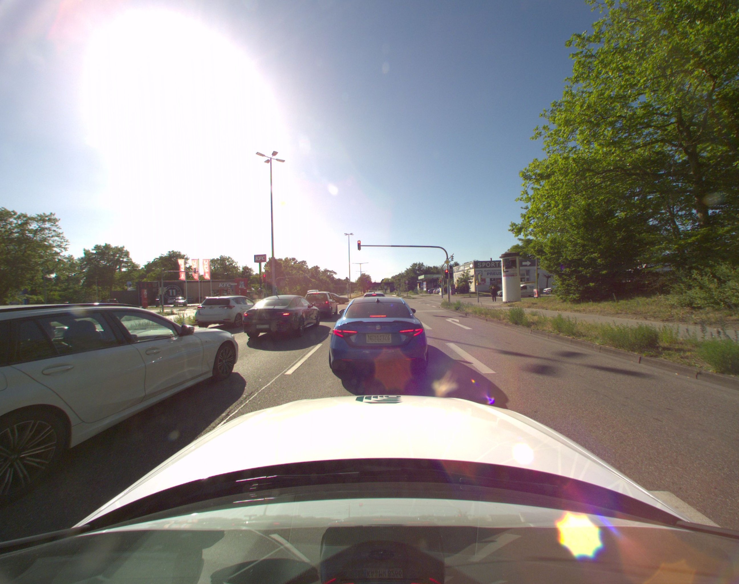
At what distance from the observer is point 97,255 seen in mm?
75333

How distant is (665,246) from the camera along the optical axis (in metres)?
10.9

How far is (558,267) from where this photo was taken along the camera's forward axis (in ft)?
52.5

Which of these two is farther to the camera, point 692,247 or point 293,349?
point 692,247

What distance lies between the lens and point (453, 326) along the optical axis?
11905 millimetres

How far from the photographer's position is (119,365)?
9.57 feet

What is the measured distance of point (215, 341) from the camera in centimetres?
467

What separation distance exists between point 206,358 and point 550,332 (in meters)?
9.51

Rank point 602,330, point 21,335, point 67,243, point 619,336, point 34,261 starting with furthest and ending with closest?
point 67,243 → point 34,261 → point 602,330 → point 619,336 → point 21,335

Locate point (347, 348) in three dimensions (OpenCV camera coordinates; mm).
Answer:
(-462, 957, 4658)

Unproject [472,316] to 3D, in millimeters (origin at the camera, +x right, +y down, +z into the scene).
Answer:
(5605, 1487, 15783)

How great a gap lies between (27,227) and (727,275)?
1564 inches

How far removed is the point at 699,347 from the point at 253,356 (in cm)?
881

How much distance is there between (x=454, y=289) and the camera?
5547 cm

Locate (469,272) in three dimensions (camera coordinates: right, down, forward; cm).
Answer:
(1813, -339, 5313)

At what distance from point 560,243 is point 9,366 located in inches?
865

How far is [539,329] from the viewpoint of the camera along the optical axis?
375 inches

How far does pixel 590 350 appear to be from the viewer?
22.8 feet

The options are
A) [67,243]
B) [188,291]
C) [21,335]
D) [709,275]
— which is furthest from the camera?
[188,291]

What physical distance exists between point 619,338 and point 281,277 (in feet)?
243

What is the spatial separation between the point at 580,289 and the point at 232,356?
1664 centimetres

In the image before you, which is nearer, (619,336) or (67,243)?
(619,336)

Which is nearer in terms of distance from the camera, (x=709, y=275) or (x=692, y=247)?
(x=709, y=275)
